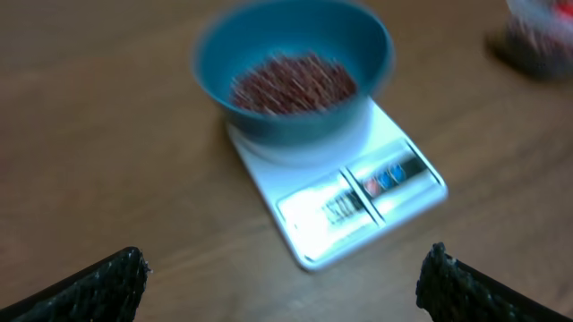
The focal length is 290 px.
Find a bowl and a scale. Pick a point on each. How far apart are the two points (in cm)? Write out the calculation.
Bowl: pixel (329, 27), depth ~ 30.2 cm
Scale: pixel (346, 184), depth ~ 26.5 cm
Difference across the image ~ 16.2 cm
Depth difference = 30.2 - 26.5 = 3.7 cm
Straight-line distance = sqrt(difference across the image**2 + depth difference**2) = sqrt(16.2**2 + 3.7**2) = 16.6 cm
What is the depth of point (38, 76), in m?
0.415
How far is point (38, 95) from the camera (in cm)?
39.3
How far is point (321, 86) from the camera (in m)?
0.288
